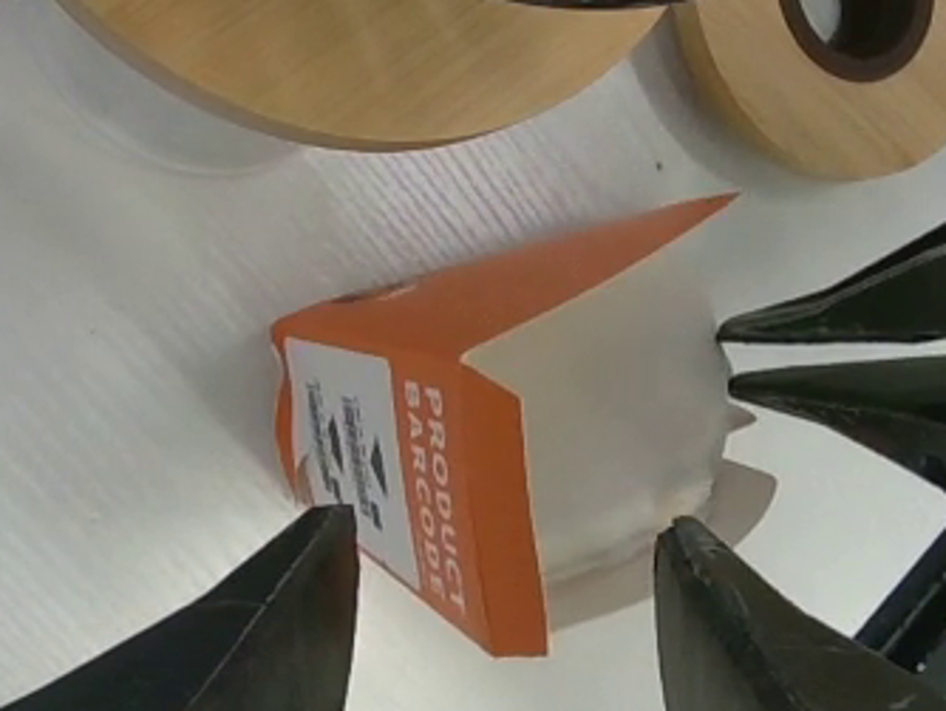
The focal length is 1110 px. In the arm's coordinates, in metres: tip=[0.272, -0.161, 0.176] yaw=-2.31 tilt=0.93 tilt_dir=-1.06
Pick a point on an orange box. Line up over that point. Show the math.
Orange box: pixel (395, 429)
Where the gripper would land: (429, 523)
Offset right in the image ≈ -0.001 m
Offset up in the image ≈ 0.015 m
Image right, in the arm's axes = (cos(yaw), sin(yaw)) = (cos(-2.31), sin(-2.31)) = (-0.674, -0.739)
Image up, in the arm's axes = (-sin(yaw), cos(yaw)) = (0.739, -0.674)
Move = offset right · image right + offset up · image up = -0.001 · (-0.674, -0.739) + 0.015 · (0.739, -0.674) = (0.012, -0.009) m
Target = tip + move = (0.272, -0.161) + (0.012, -0.009) = (0.284, -0.170) m
Length of the move = √(0.012² + (-0.009)²) = 0.015 m
Already lined up (within 0.02 m)? 0.015 < 0.02, so yes
